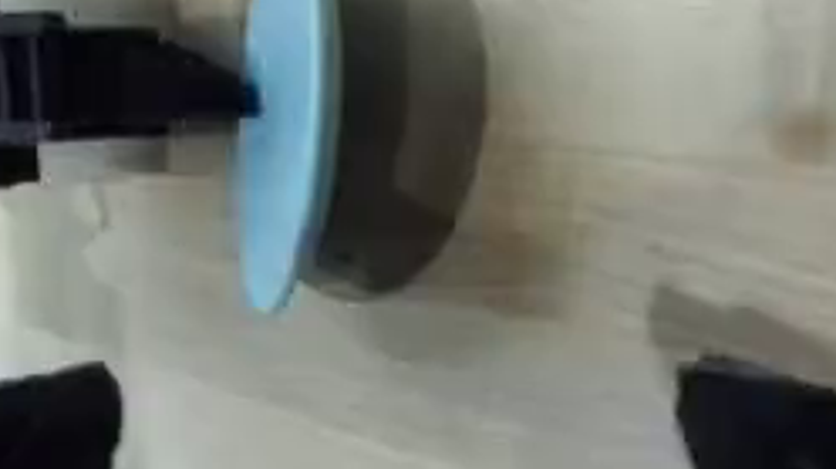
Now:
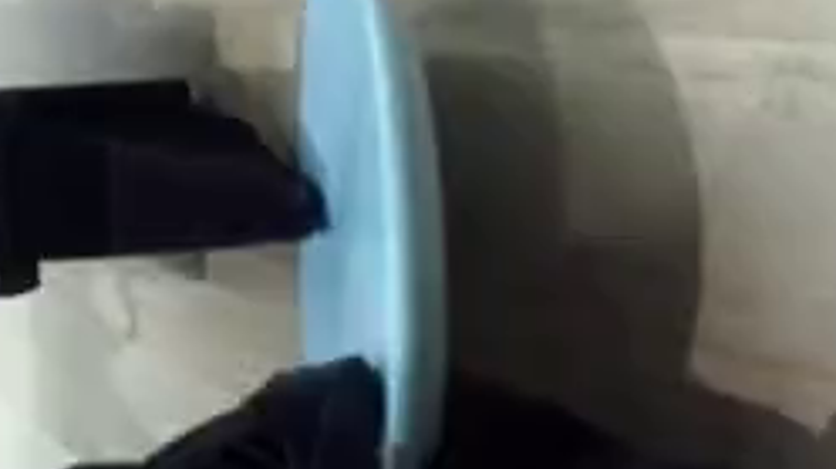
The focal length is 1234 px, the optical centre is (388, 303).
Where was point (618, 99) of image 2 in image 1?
[443, 10]
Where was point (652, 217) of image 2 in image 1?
[462, 76]
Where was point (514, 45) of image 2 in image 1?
out of view
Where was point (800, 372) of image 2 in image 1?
[542, 151]
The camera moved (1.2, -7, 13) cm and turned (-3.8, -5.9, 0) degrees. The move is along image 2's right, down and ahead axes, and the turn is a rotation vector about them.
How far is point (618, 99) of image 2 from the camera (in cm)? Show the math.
In image 1: (443, 10)
Lens distortion: small
With the camera's turn undone = (443, 10) rotated by (3.8, 5.9, 0) degrees = (574, -81)
Shift in y = -81 - 99 = -180 px
Pixels from centre = -81 - 303 = -384 px
Depth = (focal length * move down - pixels from centre * move ahead) / shift = (1234 * (-7) - (-384) * 13) / (-180) = (-8638 - (-4992)) / (-180) = -3646 / (-180) = 20.3 cm
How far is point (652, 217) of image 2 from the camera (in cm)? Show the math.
In image 1: (462, 76)
Lens distortion: small
With the camera's turn undone = (462, 76) rotated by (3.8, 5.9, 0) degrees = (593, -13)
Shift in y = -13 - 217 = -230 px
Pixels from centre = -13 - 303 = -316 px
Depth = (focal length * move down - pixels from centre * move ahead) / shift = (1234 * (-7) - (-316) * 13) / (-230) = (-8638 - (-4108)) / (-230) = -4530 / (-230) = 19.7 cm
